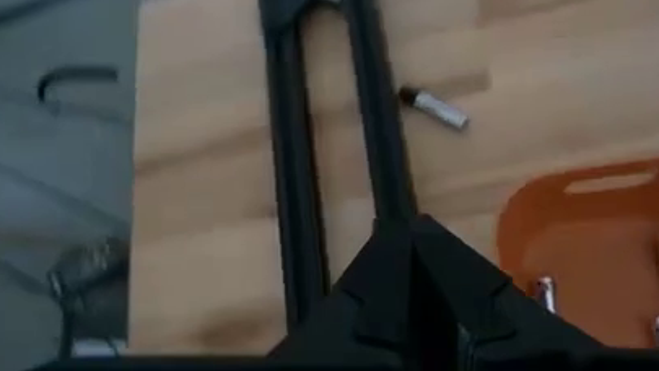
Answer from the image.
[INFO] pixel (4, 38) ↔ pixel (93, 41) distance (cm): 44.7
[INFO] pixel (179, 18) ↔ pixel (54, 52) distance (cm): 167.1
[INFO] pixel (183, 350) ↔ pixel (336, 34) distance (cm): 21.6
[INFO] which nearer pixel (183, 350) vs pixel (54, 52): pixel (183, 350)
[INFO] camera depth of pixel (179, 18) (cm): 39.4
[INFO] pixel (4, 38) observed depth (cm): 192.8
